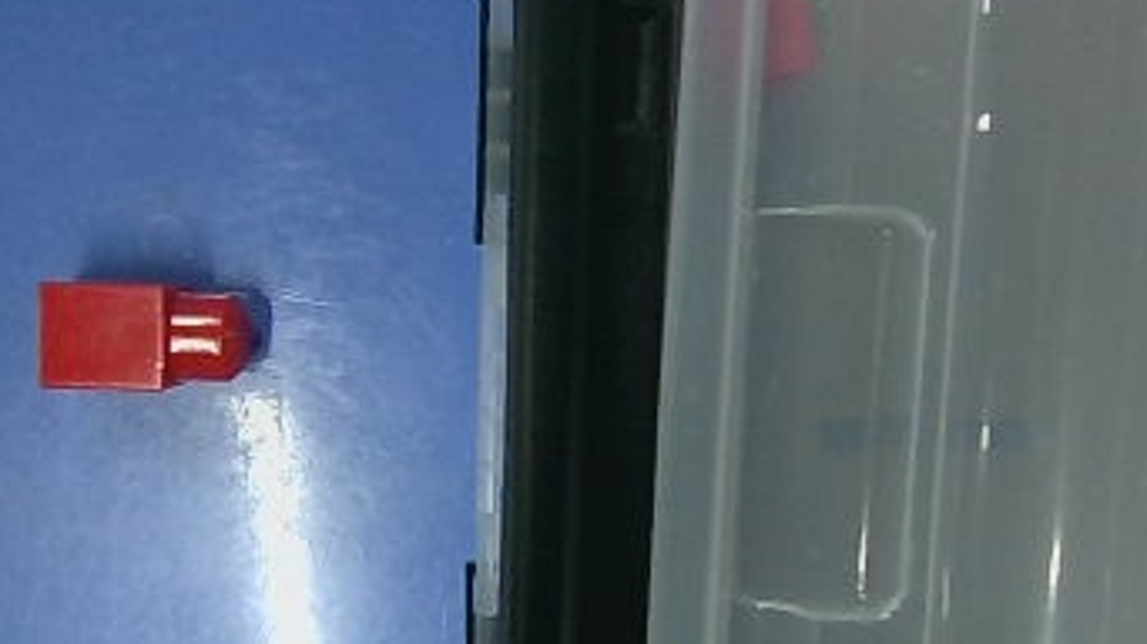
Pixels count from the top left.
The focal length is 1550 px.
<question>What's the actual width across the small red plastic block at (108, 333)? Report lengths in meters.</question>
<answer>It's about 0.030 m across.</answer>
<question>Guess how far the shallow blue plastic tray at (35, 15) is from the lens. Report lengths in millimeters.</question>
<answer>471 mm, roughly.</answer>
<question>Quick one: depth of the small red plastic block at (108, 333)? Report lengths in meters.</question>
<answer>0.449 m, roughly.</answer>
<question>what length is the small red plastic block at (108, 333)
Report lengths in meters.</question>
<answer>around 0.059 m</answer>
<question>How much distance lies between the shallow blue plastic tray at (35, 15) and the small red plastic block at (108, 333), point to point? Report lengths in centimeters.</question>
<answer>10.5 cm</answer>
